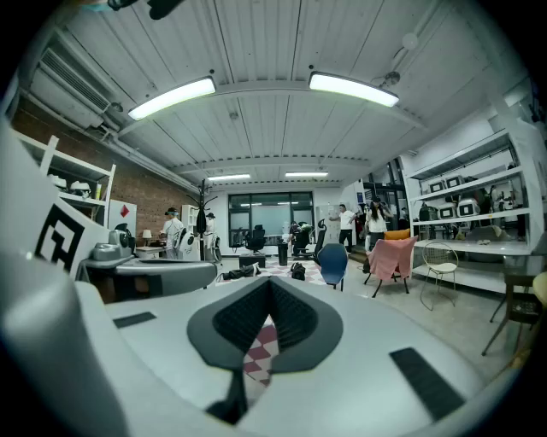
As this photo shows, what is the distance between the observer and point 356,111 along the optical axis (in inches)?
60.62

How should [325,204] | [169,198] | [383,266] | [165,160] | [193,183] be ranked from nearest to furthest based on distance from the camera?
1. [383,266]
2. [165,160]
3. [169,198]
4. [193,183]
5. [325,204]

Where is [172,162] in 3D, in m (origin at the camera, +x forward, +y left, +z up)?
(2.876, 2.723, 1.433)

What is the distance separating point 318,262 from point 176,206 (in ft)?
13.643

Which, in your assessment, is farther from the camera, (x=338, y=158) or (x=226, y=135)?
(x=338, y=158)

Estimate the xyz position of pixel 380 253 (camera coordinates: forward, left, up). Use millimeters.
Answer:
(1409, -1482, -533)

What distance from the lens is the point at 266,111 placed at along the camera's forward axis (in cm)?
172.5

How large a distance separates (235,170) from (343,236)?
4033 millimetres

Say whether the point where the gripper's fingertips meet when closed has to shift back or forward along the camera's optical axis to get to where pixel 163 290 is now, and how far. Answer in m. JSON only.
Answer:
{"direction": "back", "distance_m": 0.026}

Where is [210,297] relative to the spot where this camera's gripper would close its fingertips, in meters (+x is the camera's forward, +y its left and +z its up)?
(-0.045, 0.028, 0.006)

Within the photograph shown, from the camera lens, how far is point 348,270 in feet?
8.874

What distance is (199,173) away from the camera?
360.0 centimetres

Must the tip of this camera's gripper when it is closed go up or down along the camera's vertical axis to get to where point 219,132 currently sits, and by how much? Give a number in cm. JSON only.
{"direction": "up", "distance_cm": 163.7}

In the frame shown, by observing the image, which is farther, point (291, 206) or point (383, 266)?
point (291, 206)

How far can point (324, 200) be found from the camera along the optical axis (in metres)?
4.815

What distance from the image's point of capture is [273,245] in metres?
4.749

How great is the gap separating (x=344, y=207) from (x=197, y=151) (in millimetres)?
4569

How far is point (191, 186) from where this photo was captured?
3769mm

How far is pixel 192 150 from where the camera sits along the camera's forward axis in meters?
2.555

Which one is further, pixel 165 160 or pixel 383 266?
pixel 165 160

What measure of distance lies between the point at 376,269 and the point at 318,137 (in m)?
2.615

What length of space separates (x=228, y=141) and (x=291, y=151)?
4.842 feet

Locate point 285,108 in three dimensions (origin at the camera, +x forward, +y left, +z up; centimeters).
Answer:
(167.8, -20.8, 166.1)

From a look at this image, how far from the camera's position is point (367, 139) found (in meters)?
2.218

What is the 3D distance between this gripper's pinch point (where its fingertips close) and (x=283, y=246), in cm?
92.6

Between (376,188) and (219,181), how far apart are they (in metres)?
6.590

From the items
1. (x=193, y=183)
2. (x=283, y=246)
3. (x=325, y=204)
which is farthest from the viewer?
(x=325, y=204)
